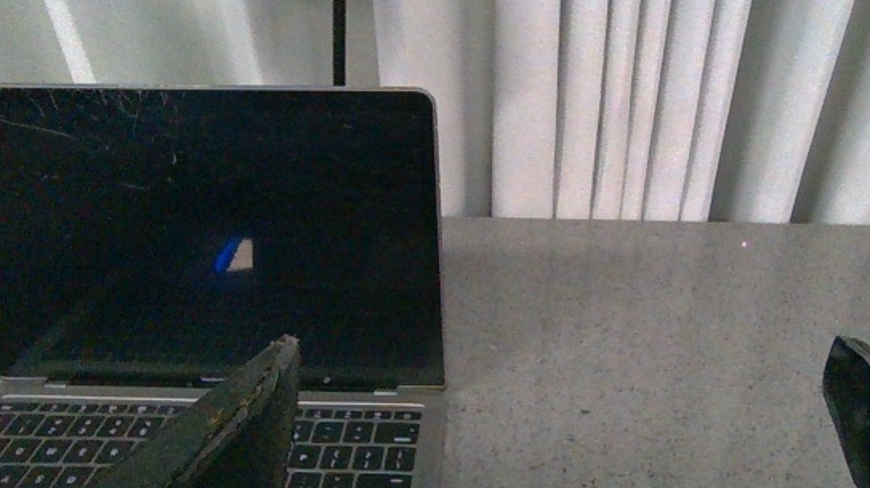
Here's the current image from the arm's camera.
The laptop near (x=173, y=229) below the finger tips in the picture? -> No
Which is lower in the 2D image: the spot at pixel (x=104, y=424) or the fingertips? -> The spot at pixel (x=104, y=424)
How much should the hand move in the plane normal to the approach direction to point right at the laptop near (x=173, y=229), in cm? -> Left: 19.6 cm / down: 12.0 cm
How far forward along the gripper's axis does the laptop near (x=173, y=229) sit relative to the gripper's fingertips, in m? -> About 0.234 m
